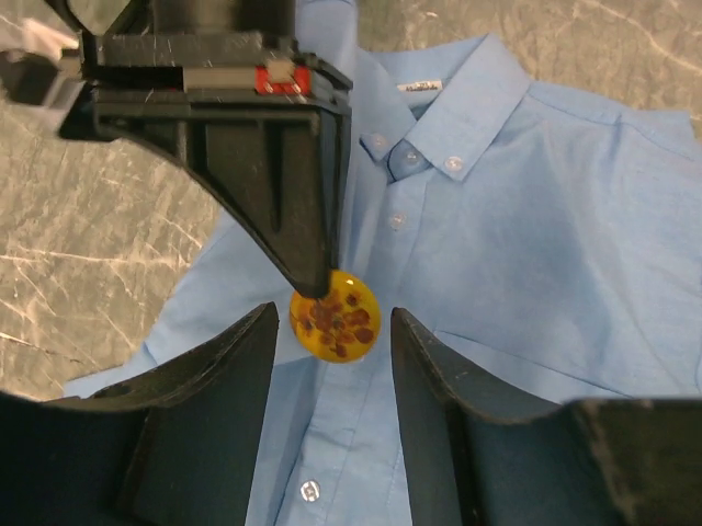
Question: Picture the camera frozen in place: which way must the garment at x=522, y=213 move to reach the horizontal centre of the image?
Answer: left

Question: In which horizontal direction in the image must the white label at x=428, y=84 be moved to line up with the gripper?
Answer: left

Question: In this image, should the gripper shift left or right to narrow the gap between itself and the white button at x=310, y=488?
Answer: left

Question: Which way in the image, up or down, should the robot move the white label at x=428, y=84 to put it at the garment at x=522, y=213?
Answer: down

Question: Is 20 centimetres forward too far, in the sense that the gripper's fingertips would go past the garment at x=522, y=213?
Answer: yes

Question: Judging by the image, which way, down or up, should the white button at x=310, y=488 go to reach the garment at x=522, y=213?
Answer: up

